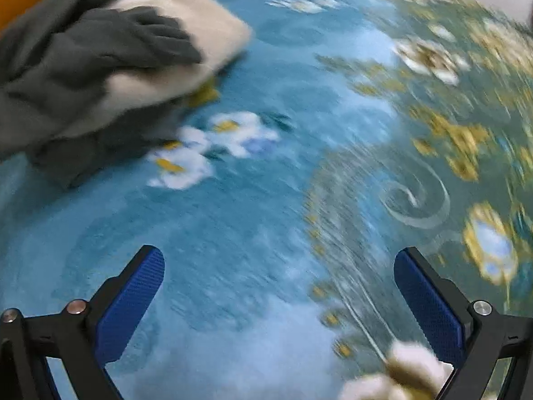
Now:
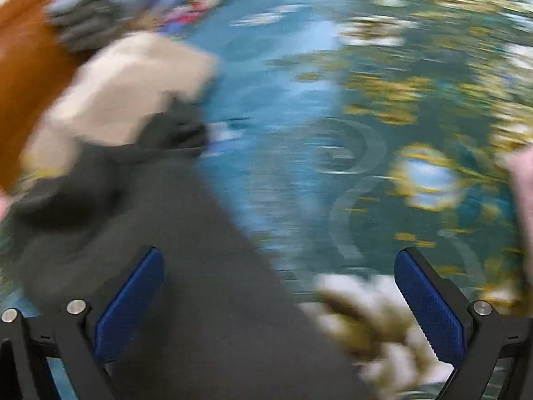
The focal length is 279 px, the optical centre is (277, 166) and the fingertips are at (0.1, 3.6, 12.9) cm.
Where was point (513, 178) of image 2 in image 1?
out of view
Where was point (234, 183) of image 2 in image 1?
[285, 204]
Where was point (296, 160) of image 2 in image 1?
[362, 192]
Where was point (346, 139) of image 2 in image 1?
[414, 180]
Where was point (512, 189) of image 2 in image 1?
out of view
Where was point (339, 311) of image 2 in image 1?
[405, 383]
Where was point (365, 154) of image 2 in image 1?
[435, 204]
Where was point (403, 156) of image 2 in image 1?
[474, 217]
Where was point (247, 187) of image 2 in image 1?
[302, 214]
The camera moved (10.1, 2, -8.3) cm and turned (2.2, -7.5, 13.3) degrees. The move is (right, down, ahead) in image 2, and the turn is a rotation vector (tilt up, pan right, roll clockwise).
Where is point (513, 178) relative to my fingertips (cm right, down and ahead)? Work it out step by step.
Same point in image 1: out of view, so can't triangulate
Depth by eye ≈ 19.9 cm
Right of the camera ≈ 23.1 cm
Down from the camera ≈ 1.2 cm
From the fingertips = (right, down, depth) − fingertips = (23.1, 1.2, 19.9) − (0.1, 3.6, 12.9) = (23.0, -2.4, 7.0) cm
If I closed now, would that point be between the fingertips? no
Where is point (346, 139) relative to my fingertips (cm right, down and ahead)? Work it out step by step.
Same point in image 1: (414, 180)
Lens distortion: too large to triangulate
Depth by eye ≈ 33.2 cm
Right of the camera ≈ 8.4 cm
Down from the camera ≈ -3.3 cm
From the fingertips = (right, down, depth) − fingertips = (8.4, -3.3, 33.2) − (0.1, 3.6, 12.9) = (8.3, -6.9, 20.3) cm
If I closed now, would that point be between the fingertips? no
